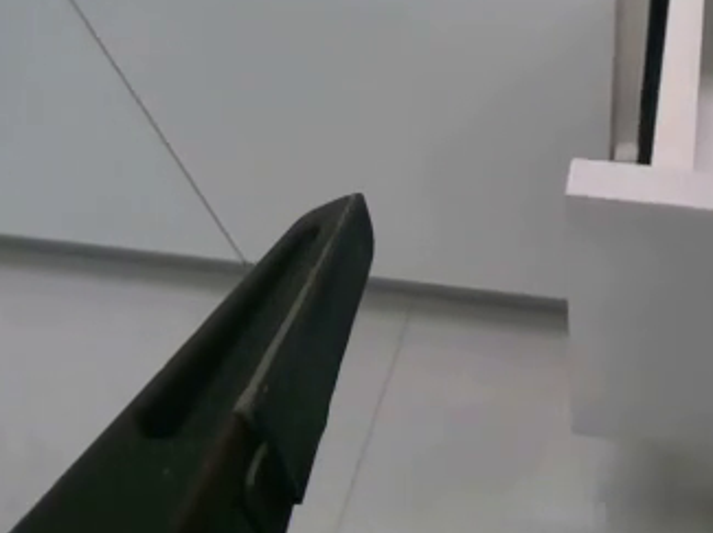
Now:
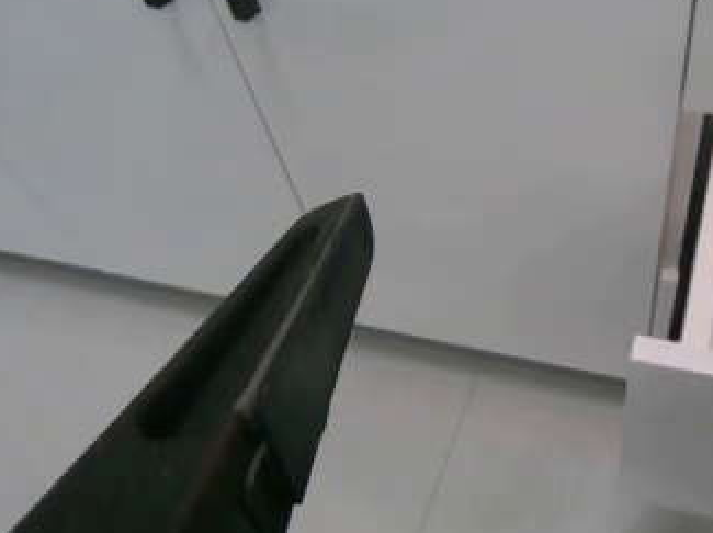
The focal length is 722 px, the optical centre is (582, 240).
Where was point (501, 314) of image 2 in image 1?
[422, 228]
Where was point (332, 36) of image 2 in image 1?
out of view
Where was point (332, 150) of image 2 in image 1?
[154, 4]
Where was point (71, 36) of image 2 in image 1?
out of view
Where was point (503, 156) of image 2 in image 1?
out of view
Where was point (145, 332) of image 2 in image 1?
[2, 297]
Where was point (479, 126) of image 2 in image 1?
out of view
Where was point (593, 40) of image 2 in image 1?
out of view
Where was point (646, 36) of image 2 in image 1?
out of view
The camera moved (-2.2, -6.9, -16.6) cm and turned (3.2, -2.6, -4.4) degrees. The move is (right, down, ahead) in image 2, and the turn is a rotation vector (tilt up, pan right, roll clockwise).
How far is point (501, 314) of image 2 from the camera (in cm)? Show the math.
In image 1: (422, 228)
Lens distortion: small
Without the rotation = (422, 228) rotated by (-3.2, 2.6, 4.4) degrees = (456, 257)
Disparity in y = 257 − 314 = -57 px
Pixels from centre = 257 − 240 = 17 px
Depth = (focal length × move down − pixels from centre × move ahead) ÷ disparity = (722 × (-6.9) − 17 × (-16.6)) ÷ (-57) = (-4981.8 − (-282.2)) ÷ (-57) = -4699.6 ÷ (-57) = 82.4 cm
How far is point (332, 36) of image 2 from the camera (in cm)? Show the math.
In image 1: out of view, so can't triangulate
Depth by eye ≈ 57.5 cm
